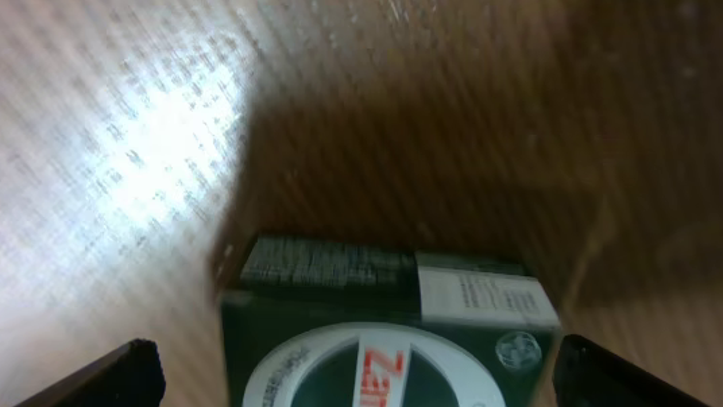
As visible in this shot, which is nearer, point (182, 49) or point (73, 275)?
point (182, 49)

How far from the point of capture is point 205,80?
86 millimetres

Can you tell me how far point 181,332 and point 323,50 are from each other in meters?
0.083

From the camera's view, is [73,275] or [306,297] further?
[73,275]

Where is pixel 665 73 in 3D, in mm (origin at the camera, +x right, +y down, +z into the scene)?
(56, -24, 82)

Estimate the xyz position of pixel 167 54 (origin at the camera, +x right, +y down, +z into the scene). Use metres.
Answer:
(-0.038, -0.029, 0.084)

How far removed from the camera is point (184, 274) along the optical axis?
107 mm

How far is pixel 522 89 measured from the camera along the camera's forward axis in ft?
0.276

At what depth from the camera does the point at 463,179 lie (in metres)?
0.093

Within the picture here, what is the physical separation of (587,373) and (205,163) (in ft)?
0.273

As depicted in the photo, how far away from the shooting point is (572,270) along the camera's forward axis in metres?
0.102

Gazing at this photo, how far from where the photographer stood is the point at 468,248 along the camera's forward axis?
100mm

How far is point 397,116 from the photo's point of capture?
0.087 m

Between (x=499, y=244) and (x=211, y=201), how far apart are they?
0.066 m

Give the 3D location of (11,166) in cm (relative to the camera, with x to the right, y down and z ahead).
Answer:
(-8.0, -0.8, 9.6)

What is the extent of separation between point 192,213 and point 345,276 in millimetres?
39

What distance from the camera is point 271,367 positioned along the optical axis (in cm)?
8.5

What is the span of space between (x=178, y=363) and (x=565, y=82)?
0.119 m

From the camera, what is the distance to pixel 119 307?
0.371 feet

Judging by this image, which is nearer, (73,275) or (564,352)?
(564,352)

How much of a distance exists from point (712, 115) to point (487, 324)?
0.059 metres
